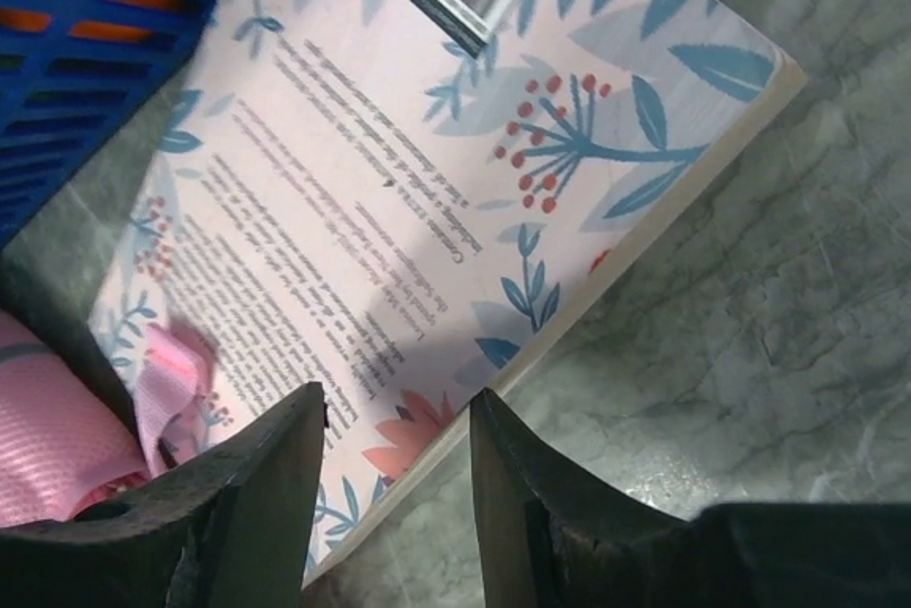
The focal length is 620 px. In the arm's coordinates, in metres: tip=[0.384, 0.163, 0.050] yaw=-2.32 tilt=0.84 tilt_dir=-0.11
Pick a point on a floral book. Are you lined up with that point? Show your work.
Floral book: pixel (407, 174)
Spot straight below the gripper: (422, 386)
Offset right in the image ≈ -0.006 m
Offset up in the image ≈ 0.053 m
Image right, in the arm's axes = (cos(yaw), sin(yaw)) = (cos(-2.32), sin(-2.32)) = (-0.681, -0.732)
Image up, in the arm's axes = (-sin(yaw), cos(yaw)) = (0.732, -0.681)
Move = offset right × image right + offset up × image up = -0.006 × (-0.681, -0.732) + 0.053 × (0.732, -0.681) = (0.043, -0.032) m
Target = tip + move = (0.384, 0.163) + (0.043, -0.032) = (0.427, 0.131) m
Distance to move = √(0.043² + (-0.032)²) = 0.054 m
Lined up (within 0.02 m)? 0.054 ≥ 0.02, so no
